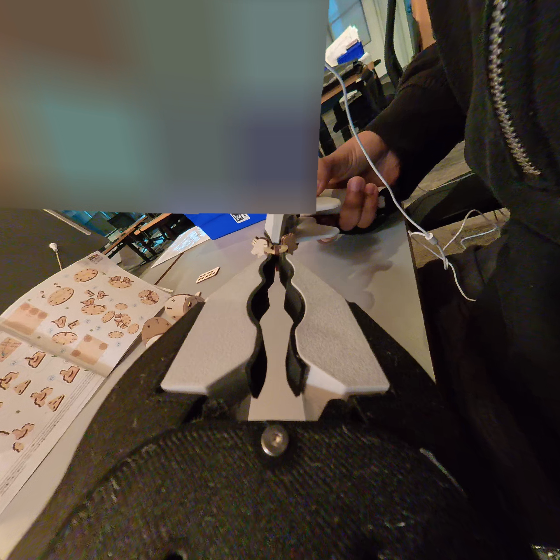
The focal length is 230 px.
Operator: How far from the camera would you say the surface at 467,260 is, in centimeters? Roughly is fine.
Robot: 26
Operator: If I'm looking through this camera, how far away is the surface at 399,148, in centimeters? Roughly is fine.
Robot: 26
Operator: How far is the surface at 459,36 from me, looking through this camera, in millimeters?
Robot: 168
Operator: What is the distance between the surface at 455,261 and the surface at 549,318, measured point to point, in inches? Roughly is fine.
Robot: 7
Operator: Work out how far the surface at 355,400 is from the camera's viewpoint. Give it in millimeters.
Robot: 62
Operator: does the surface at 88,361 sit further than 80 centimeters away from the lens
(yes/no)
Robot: no
